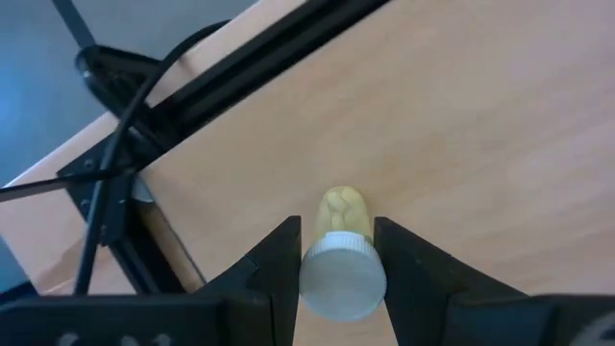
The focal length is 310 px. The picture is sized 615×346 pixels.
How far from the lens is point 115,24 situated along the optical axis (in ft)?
4.07

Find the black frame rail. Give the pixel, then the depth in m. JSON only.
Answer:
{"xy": [240, 58], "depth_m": 0.181}

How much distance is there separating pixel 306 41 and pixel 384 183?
0.291ft

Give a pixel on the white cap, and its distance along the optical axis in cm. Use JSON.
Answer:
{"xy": [343, 279], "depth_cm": 8.7}

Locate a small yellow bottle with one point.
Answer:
(342, 213)

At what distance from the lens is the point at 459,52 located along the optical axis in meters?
0.13

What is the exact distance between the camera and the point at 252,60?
7.14 inches

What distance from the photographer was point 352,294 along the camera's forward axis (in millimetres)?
88

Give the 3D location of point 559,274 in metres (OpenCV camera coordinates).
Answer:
(0.113, 0.045, 0.140)

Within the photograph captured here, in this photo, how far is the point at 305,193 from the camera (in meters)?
0.16

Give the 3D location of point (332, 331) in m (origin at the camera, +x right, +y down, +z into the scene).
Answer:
(0.013, 0.086, 0.171)

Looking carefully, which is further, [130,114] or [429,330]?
[130,114]

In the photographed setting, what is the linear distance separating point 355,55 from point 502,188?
0.09 metres

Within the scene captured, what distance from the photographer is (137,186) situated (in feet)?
0.70

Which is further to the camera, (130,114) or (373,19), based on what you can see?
(130,114)

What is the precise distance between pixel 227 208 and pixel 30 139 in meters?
1.76

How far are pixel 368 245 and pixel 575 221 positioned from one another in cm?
10.9

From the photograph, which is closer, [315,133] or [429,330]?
[429,330]

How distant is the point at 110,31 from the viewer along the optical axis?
1.25 m

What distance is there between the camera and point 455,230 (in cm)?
14.6
